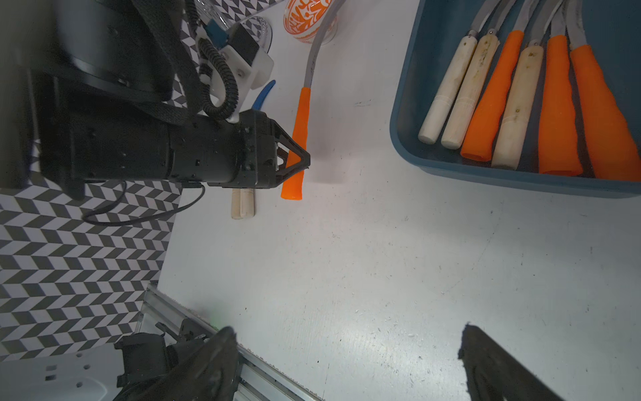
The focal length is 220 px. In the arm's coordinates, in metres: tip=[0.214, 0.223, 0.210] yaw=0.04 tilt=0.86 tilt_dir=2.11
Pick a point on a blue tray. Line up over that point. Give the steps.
Blue tray: at (444, 18)
Spot straight below the gripper: (418, 294)
Offset right in the picture ≈ 0.069 m
Offset up in the picture ≈ 0.328 m
Picture right, in the arm's axes = (cos(yaw), sin(yaw)) = (cos(0.04), sin(0.04)) = (0.999, 0.040)
Picture up, in the arm's axes = (-sin(yaw), cos(yaw)) = (-0.040, 0.999)
Move = offset right × picture right + offset up × picture up = 0.069 × (0.999, 0.040) + 0.328 × (-0.040, 0.999) = (0.056, 0.330) m
Goal = tip + move = (0.214, 0.223) + (0.056, 0.330) = (0.270, 0.553) m
Length of the move = √(0.056² + 0.330²) = 0.335 m
Lined up already (within 0.02 m)? 0.335 ≥ 0.02, so no
